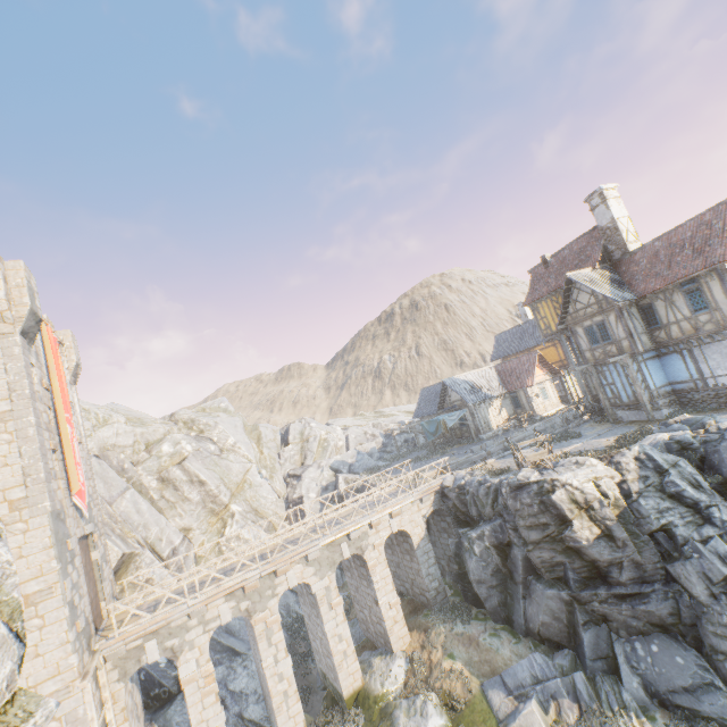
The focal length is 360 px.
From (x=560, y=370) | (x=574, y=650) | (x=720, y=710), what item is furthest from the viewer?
(x=560, y=370)

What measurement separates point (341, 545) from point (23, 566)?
40.6 ft

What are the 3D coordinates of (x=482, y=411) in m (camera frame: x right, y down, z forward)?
(11.32, 4.60, 34.66)

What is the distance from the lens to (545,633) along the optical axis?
15891mm

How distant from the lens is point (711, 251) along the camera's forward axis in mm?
17750

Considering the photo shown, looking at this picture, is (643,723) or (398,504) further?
(398,504)

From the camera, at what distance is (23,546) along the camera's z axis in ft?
38.6

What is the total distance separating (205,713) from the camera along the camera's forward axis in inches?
574

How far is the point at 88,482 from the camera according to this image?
18.6 metres

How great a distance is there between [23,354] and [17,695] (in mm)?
11334

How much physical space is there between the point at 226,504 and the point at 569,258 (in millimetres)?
33827

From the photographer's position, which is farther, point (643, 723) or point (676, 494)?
point (676, 494)

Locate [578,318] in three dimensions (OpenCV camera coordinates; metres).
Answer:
(14.35, -2.99, 24.23)

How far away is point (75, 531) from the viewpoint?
1460 cm

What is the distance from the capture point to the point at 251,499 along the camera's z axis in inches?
1323

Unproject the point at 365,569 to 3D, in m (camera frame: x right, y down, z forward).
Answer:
(0.09, 11.08, 19.53)

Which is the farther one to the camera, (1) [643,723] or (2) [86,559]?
(2) [86,559]

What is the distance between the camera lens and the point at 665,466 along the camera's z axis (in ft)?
49.0

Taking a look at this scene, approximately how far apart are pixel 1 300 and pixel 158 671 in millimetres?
18829

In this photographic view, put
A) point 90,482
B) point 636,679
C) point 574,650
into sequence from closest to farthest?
point 636,679
point 574,650
point 90,482

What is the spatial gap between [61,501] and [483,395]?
31317 mm

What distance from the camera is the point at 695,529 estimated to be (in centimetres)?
1334

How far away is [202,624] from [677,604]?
18.4 metres
